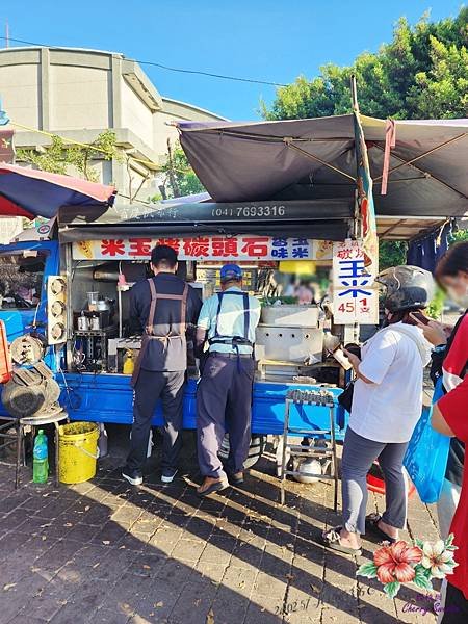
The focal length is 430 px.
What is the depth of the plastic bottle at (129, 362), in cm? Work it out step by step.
Endpoints: (129, 349), (128, 375)
Real span ≈ 25.7 cm
Apparent span = √((129 − 128)² + (375 − 349)²) = 26 px
Depth = focal length × real span / apparent span = 430 × 25.7 / 26 = 425.0 cm
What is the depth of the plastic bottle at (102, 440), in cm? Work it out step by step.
Endpoints: (103, 423), (102, 458)
Real span ≈ 35.4 cm
Apparent span = √((103 − 102)² + (458 − 423)²) = 35 px
Depth = focal length × real span / apparent span = 430 × 35.4 / 35 = 434.9 cm
